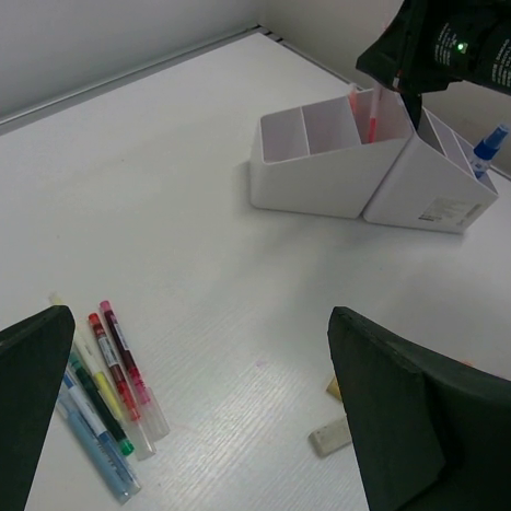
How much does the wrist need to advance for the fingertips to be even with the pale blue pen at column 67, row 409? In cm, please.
~5.2cm.
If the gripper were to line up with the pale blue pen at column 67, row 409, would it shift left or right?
Left.
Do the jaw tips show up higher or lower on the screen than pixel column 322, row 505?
Higher.
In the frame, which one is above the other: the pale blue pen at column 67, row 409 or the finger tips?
The finger tips.
